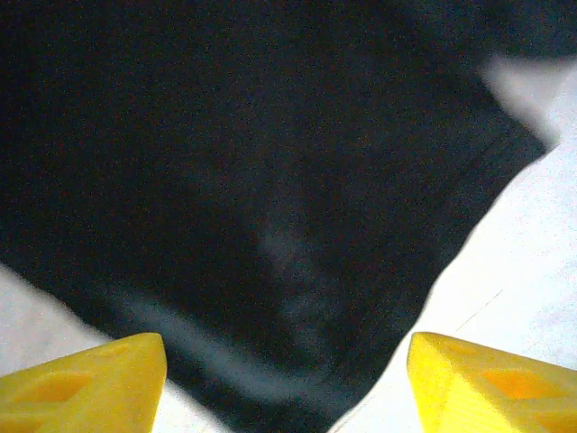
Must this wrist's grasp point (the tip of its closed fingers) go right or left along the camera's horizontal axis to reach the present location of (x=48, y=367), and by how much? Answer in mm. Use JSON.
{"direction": "left", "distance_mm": 48}

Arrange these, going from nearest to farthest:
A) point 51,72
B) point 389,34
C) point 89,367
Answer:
point 89,367
point 51,72
point 389,34

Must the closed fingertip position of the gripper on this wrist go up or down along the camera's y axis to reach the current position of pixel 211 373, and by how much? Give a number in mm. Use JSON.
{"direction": "down", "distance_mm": 30}

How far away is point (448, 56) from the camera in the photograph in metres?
0.16

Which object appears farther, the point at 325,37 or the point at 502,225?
the point at 502,225

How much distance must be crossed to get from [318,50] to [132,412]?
5.53 inches

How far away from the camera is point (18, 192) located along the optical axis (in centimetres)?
13.0

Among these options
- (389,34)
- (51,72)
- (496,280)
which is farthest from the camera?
(496,280)

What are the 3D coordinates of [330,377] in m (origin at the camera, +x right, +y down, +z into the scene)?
(0.021, 0.072, 0.159)

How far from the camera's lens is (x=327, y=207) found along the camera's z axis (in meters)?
0.15

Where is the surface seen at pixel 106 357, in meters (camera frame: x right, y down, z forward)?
(-0.038, 0.030, 0.075)

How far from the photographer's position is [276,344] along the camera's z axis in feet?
0.50

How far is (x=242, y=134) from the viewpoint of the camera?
14.1 centimetres

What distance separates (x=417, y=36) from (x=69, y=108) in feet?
0.48

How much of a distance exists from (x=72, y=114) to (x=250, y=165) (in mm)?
69

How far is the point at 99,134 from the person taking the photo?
0.13 m

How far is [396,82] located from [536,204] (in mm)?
97

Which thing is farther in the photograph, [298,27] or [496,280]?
[496,280]

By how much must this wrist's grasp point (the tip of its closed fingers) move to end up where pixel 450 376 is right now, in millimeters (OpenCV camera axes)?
(33, -3, -21)

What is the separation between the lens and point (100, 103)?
133 millimetres

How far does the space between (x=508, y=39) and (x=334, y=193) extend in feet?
0.37

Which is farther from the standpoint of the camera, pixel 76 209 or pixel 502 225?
pixel 502 225

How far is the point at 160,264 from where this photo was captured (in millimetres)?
142

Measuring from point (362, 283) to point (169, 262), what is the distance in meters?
0.08

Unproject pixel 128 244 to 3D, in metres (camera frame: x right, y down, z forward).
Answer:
(-0.061, 0.010, 0.139)

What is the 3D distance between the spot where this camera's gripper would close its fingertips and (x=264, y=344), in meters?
0.06

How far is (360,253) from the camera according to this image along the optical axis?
155mm
